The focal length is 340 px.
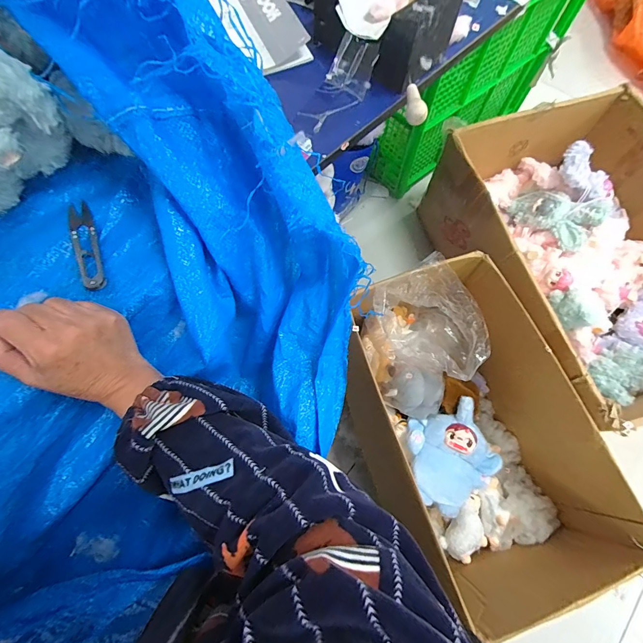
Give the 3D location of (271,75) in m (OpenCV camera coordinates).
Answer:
(-0.062, -0.306, 0.423)

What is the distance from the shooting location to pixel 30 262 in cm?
32.5

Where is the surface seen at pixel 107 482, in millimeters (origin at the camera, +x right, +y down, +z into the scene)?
(-254, 191, 403)

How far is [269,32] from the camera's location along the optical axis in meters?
0.446

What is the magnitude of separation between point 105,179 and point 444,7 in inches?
16.28

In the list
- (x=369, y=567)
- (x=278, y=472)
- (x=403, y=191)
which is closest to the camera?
(x=369, y=567)

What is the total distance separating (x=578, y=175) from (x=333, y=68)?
0.709 metres

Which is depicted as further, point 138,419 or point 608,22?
point 608,22

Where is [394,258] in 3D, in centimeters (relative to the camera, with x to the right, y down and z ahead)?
(21.6, -18.4, 100.2)

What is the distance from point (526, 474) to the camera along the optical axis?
28.65 inches

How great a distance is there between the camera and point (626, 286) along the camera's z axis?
31.10 inches

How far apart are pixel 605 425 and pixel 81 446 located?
728mm

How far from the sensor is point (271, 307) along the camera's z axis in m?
0.393

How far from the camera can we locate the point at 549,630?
26.22 inches

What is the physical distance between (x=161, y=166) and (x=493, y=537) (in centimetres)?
83.5

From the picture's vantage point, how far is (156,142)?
0.294 m

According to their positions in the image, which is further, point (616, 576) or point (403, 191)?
point (403, 191)

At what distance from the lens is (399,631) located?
0.545 feet

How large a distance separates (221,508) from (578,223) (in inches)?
37.88

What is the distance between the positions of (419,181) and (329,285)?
2.609 feet

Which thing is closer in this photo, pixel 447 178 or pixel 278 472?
pixel 278 472

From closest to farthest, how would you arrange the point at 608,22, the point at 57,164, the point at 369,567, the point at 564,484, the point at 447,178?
the point at 369,567 < the point at 57,164 < the point at 564,484 < the point at 447,178 < the point at 608,22

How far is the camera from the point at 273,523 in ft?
0.772
